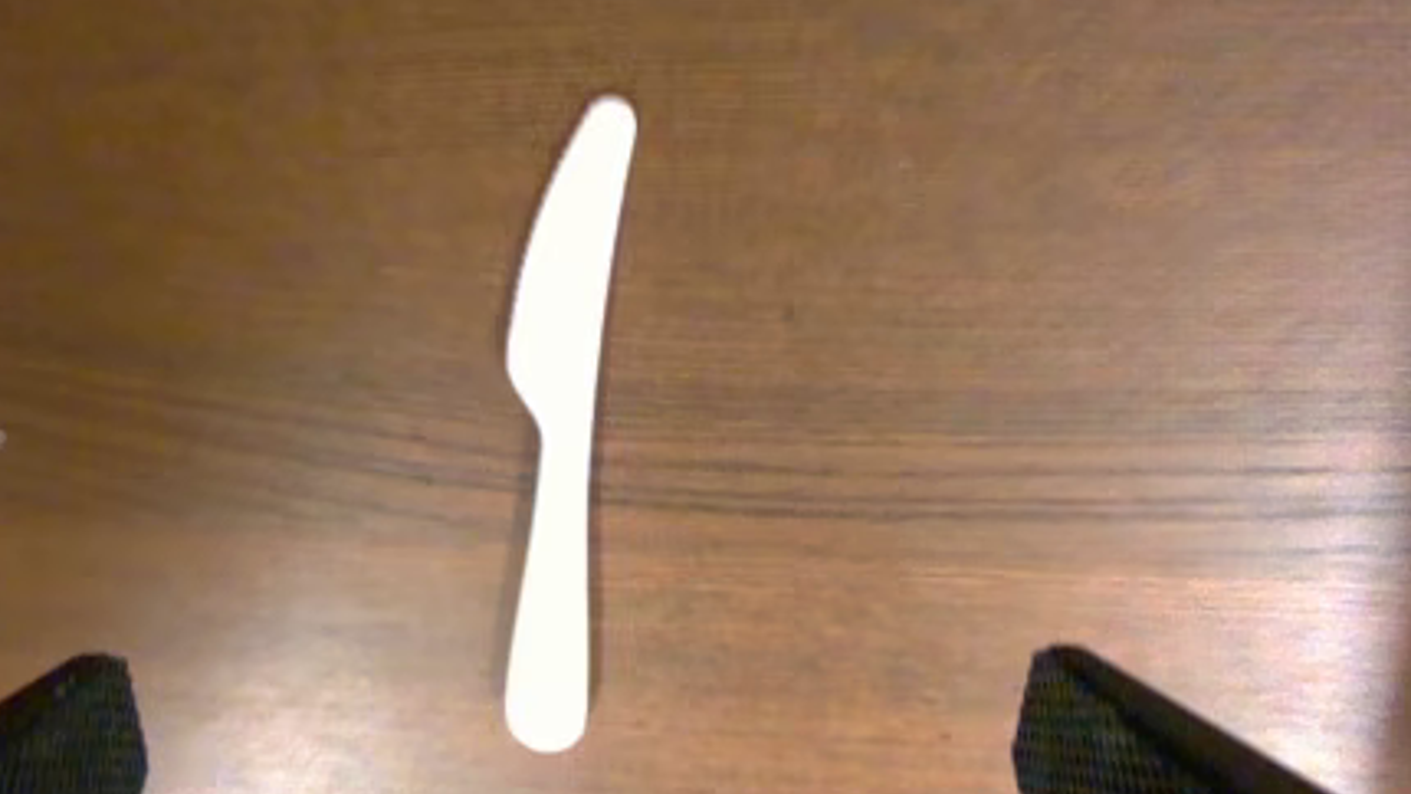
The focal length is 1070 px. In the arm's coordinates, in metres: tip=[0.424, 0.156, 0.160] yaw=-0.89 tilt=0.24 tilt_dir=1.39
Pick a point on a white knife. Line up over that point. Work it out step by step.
White knife: pixel (566, 273)
Where the gripper would land: (695, 282)
Gap right in the picture ≈ -0.032 m
Gap up in the picture ≈ 0.002 m
Picture right, in the arm's axes = (cos(yaw), sin(yaw)) = (cos(-0.89), sin(-0.89)) = (0.629, -0.777)
Picture up, in the arm's axes = (-sin(yaw), cos(yaw)) = (0.777, 0.629)
Move = gap right × picture right + gap up × picture up = -0.032 × (0.629, -0.777) + 0.002 × (0.777, 0.629) = (-0.019, 0.026) m
Target = tip + move = (0.424, 0.156) + (-0.019, 0.026) = (0.405, 0.182) m
Distance to move = √((-0.019)² + 0.026²) = 0.032 m
Lined up before the move (within 0.02 m)? 0.032 ≥ 0.02, so no
